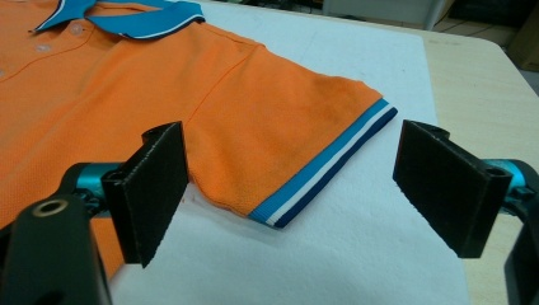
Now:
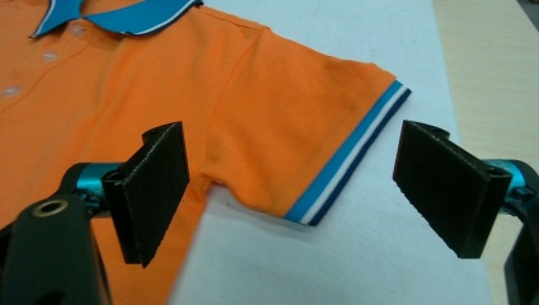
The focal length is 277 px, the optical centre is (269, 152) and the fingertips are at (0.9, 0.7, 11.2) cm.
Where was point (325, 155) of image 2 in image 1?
[303, 159]
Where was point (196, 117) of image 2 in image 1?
[176, 115]
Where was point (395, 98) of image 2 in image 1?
[381, 114]
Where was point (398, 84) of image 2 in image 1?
[384, 102]
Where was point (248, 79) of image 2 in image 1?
[236, 86]
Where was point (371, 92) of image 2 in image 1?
[357, 106]
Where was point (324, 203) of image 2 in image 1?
[294, 205]
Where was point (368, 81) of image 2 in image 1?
[354, 97]
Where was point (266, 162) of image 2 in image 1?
[240, 160]
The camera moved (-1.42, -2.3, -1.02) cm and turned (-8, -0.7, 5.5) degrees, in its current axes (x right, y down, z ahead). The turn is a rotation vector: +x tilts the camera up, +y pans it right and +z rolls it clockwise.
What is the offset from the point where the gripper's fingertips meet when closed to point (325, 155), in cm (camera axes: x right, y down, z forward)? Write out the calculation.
Same point in image 1: (303, 159)
Lens distortion: small
With the camera's turn undone = (303, 159) rotated by (8, 0.7, -5.5) degrees = (305, 117)
Disparity in y = 117 - 155 = -38 px
Pixels from centre = 117 - 152 = -35 px
Depth = (focal length * move down - pixels from centre * move ahead) / disparity = (277 * (-2.3) - (-35) * (-1.02)) / (-38) = (-637.1 - 35.7) / (-38) = -672.8 / (-38) = 17.7 cm
Right of the camera = (x - centre x) * depth / focal length = (325 - 269) * 17.7 / 277 = 3.6 cm
Down from the camera = (y - centre y) * depth / focal length = (155 - 152) * 17.7 / 277 = 0.2 cm
From the fingertips = (right, down, depth) - fingertips = (3.6, 0.2, 17.7) - (0.9, 0.7, 11.2) = (2.7, -0.5, 6.5) cm
Between the fingers? no
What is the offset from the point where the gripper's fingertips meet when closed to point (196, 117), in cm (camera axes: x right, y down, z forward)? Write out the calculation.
Same point in image 1: (176, 115)
Lens distortion: small
With the camera's turn undone = (176, 115) rotated by (8, 0.7, -5.5) degrees = (172, 84)
Disparity in y = 84 - 117 = -33 px
Pixels from centre = 84 - 152 = -68 px
Depth = (focal length * move down - pixels from centre * move ahead) / disparity = (277 * (-2.3) - (-68) * (-1.02)) / (-33) = (-637.1 - 69.36) / (-33) = -706.46 / (-33) = 21.4 cm
Right of the camera = (x - centre x) * depth / focal length = (196 - 269) * 21.4 / 277 = -5.6 cm
Down from the camera = (y - centre y) * depth / focal length = (117 - 152) * 21.4 / 277 = -2.7 cm
From the fingertips = (right, down, depth) - fingertips = (-5.6, -2.7, 21.4) - (0.9, 0.7, 11.2) = (-6.5, -3.4, 10.2) cm
Between the fingers? no
